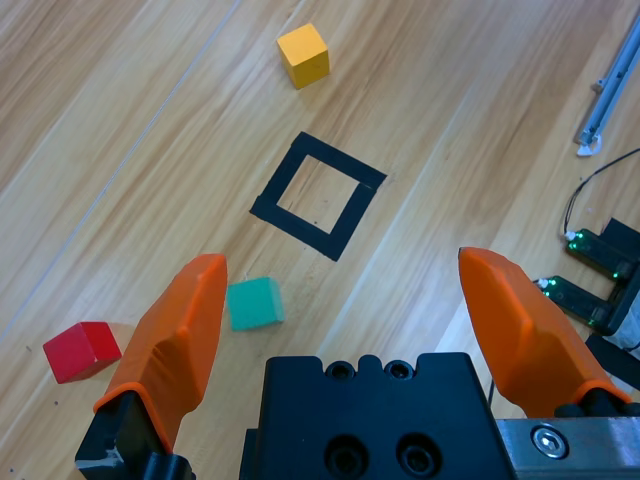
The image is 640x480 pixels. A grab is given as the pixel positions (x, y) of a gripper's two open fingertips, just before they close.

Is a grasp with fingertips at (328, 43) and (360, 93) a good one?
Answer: No

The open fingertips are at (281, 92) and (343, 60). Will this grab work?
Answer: Yes

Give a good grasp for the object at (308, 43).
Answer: [[278, 77], [331, 50]]

